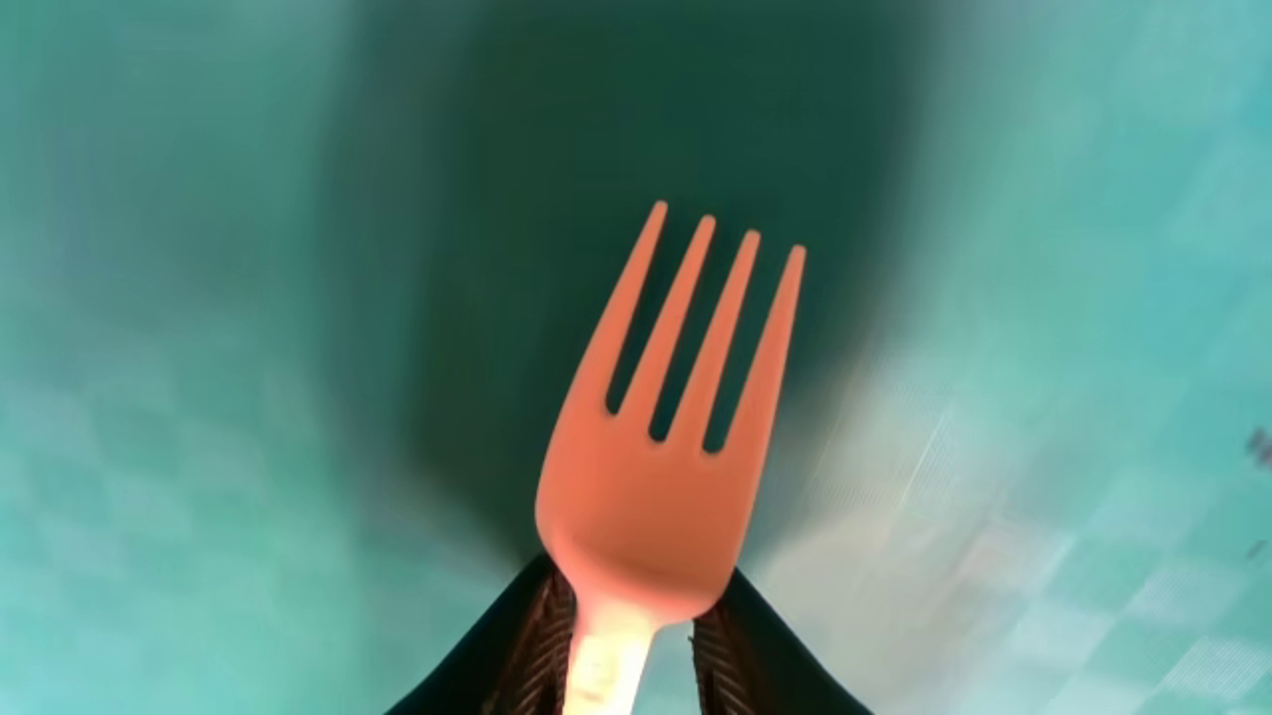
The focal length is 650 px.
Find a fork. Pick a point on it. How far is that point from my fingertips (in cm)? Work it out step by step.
Where the fingertips would meet: pixel (629, 591), depth ≈ 9.5 cm
Fork: pixel (642, 503), depth ≈ 7.7 cm
Ahead = object depth - fingertip depth = 7.7 - 9.5 = -1.8 cm
Right of the fingertips ≈ 0.2 cm
Down from the fingertips ≈ -1.7 cm
Total distance = sqrt(ahead^2 + right^2 + down^2) = sqrt((-1.8)^2 + 0.2^2 + (-1.7)^2) = 2.5 cm
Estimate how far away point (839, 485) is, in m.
0.088
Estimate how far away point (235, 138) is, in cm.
7.4
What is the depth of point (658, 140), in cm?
7.2
